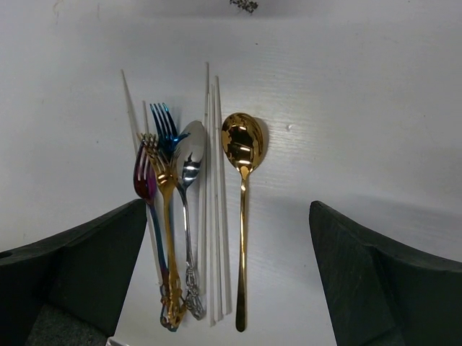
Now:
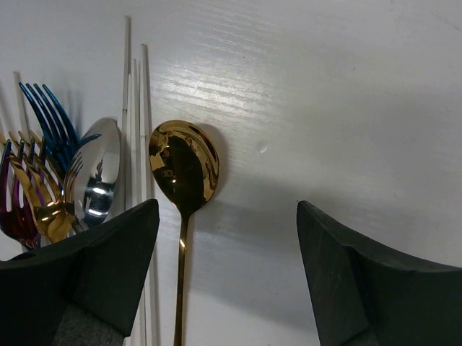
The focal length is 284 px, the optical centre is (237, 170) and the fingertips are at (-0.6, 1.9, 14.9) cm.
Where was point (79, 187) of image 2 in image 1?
[179, 166]
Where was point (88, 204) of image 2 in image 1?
[184, 175]
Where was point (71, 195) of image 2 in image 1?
[175, 170]
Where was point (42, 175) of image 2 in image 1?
[159, 157]
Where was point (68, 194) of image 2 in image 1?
[173, 169]
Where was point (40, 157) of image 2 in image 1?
[157, 147]
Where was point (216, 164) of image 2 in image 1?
[261, 140]
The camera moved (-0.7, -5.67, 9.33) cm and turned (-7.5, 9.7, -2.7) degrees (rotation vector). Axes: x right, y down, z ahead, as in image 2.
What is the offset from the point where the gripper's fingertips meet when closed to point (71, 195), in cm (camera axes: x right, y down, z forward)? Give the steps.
Match in image 1: (175, 170)
Lens distortion: small
Without the rotation = (175, 170) rotated by (7.5, -9.7, 2.7) degrees = (122, 127)
Parallax in y = 127 - 195 = -68 px
Pixels from centre = 127 - 170 = -43 px
Depth = (focal length * move down - pixels from centre * move ahead) / parallax = (284 * (-5.67) - (-43) * 9.33) / (-68) = (-1610.28 - (-401.19)) / (-68) = -1209.09 / (-68) = 17.8 cm
Right of the camera = (x - centre x) * depth / focal length = (71 - 237) * 17.8 / 284 = -10.4 cm
Down from the camera = (y - centre y) * depth / focal length = (195 - 170) * 17.8 / 284 = 1.6 cm
From the fingertips = (right, down, depth) - fingertips = (-10.4, 1.6, 17.8) - (-0.6, 1.9, 14.9) = (-9.8, -0.3, 2.9) cm
Between the fingers? no
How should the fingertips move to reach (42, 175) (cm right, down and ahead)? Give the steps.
Match in image 1: (159, 157)
Lens distortion: small
Without the rotation = (159, 157) rotated by (7.5, -9.7, 2.7) degrees = (104, 112)
Parallax in y = 112 - 175 = -63 px
Pixels from centre = 112 - 170 = -58 px
Depth = (focal length * move down - pixels from centre * move ahead) / parallax = (284 * (-5.67) - (-58) * 9.33) / (-63) = (-1610.28 - (-541.14)) / (-63) = -1069.14 / (-63) = 17.0 cm
Right of the camera = (x - centre x) * depth / focal length = (42 - 237) * 17.0 / 284 = -11.7 cm
Down from the camera = (y - centre y) * depth / focal length = (175 - 170) * 17.0 / 284 = 0.3 cm
From the fingertips = (right, down, depth) - fingertips = (-11.7, 0.3, 17.0) - (-0.6, 1.9, 14.9) = (-11.1, -1.6, 2.1) cm
Between the fingers? no
